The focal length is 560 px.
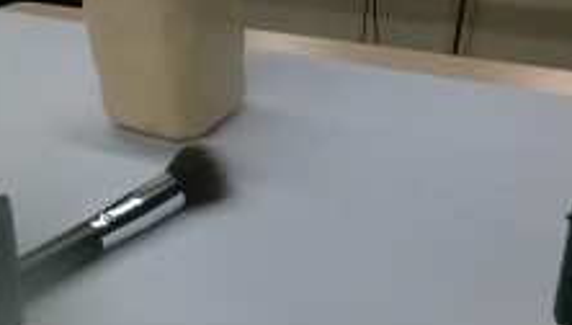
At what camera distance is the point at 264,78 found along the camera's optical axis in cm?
44.1

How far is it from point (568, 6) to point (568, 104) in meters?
1.157

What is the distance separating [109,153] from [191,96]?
6.5cm

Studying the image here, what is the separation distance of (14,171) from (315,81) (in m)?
0.227

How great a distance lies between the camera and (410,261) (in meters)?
0.262

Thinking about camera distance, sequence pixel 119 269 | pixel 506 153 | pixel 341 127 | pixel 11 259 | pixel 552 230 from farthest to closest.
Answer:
pixel 341 127, pixel 506 153, pixel 552 230, pixel 119 269, pixel 11 259

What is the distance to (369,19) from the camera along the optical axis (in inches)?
61.96

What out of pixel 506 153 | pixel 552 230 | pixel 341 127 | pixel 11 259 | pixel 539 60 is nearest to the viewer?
pixel 11 259

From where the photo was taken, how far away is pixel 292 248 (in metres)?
0.270

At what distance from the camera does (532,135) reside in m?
0.361

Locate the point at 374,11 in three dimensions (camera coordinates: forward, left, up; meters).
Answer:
(1.564, -0.238, 0.410)

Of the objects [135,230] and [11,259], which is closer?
[11,259]

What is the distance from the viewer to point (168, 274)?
25.4 centimetres

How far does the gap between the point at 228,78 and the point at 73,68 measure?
0.593 feet

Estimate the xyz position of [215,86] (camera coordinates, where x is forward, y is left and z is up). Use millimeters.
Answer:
(354, 46, 48)

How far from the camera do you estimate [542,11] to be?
1423mm

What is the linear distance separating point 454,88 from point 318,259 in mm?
213

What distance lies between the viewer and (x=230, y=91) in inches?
14.70

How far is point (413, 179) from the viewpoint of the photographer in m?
0.320

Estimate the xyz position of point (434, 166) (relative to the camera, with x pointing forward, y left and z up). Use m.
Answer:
(0.332, -0.084, -0.002)

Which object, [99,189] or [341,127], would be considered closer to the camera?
[99,189]

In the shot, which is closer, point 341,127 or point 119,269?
point 119,269

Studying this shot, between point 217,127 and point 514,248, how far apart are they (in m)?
0.195
